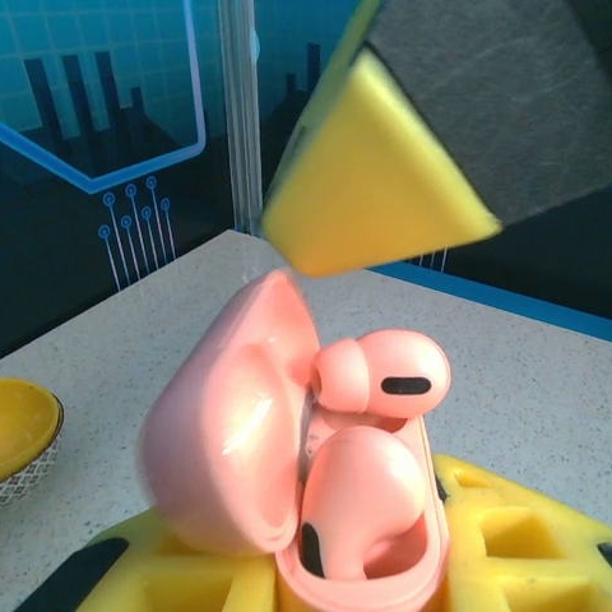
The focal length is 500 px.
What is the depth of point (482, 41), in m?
0.072
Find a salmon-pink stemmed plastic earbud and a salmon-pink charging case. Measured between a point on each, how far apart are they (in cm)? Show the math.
Salmon-pink stemmed plastic earbud: pixel (366, 487), depth ≈ 6.3 cm
Salmon-pink charging case: pixel (223, 445), depth ≈ 5.6 cm
Gap across the image ≈ 1.8 cm
Depth gap = 6.3 - 5.6 = 0.7 cm
Distance = √(gap across the image² + depth gap²) = √(1.8² + 0.7²) = 1.9 cm
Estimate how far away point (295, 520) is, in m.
0.065
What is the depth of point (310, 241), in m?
0.090
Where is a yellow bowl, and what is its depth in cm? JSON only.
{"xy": [3, 421], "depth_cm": 42.9}
